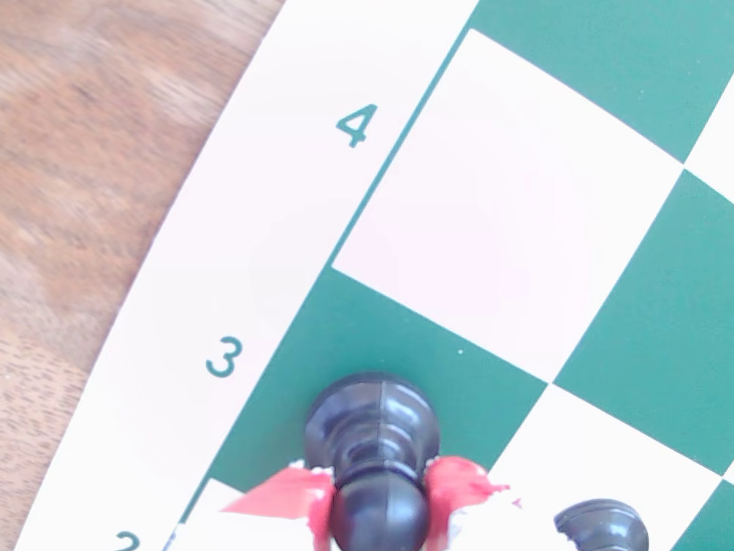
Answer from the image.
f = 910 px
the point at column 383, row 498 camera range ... 0.107 m
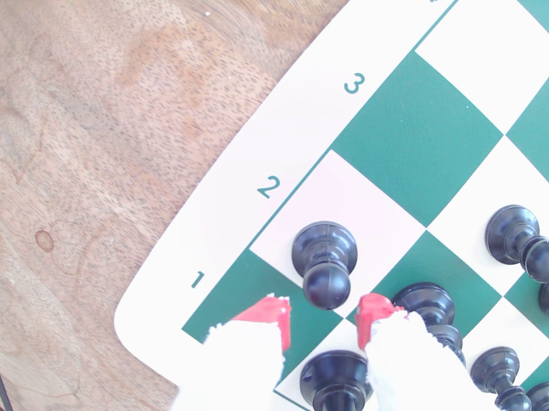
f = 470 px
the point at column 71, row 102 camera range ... 0.132 m
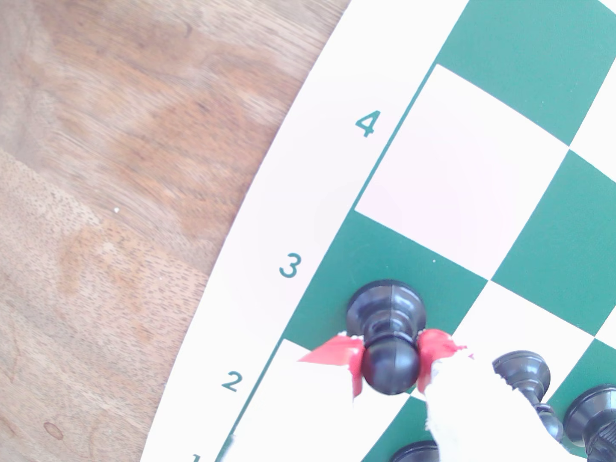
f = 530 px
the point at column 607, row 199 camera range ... 0.111 m
